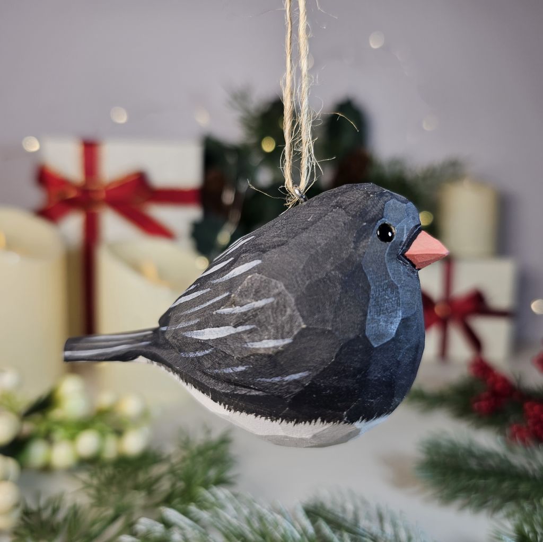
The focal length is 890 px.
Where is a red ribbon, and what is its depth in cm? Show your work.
Location: (103, 198)
Edges: (42, 216), (199, 189)
Apparent span = sqrt((199 - 42)^2 + (216 - 189)^2) = 159 px
True span ≈ 14.2 cm
Depth = focal length * true span / apparent span = 890 * 14.2 / 159 = 79.5 cm
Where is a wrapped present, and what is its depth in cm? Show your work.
Location: (116, 201)
Edges: (69, 247), (193, 142)
Apparent span = sqrt((193 - 69)^2 + (247 - 142)^2) = 162 px
True span ≈ 14.5 cm
Depth = focal length * true span / apparent span = 890 * 14.5 / 162 = 79.7 cm
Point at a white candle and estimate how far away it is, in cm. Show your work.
Location: (140, 306)
Edges: (134, 390), (147, 238)
Apparent span = sqrt((147 - 134)^2 + (390 - 238)^2) = 153 px
True span ≈ 12.5 cm
Depth = focal length * true span / apparent span = 890 * 12.5 / 153 = 72.7 cm
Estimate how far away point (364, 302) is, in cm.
43.3
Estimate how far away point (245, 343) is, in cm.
43.6
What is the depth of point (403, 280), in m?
0.45
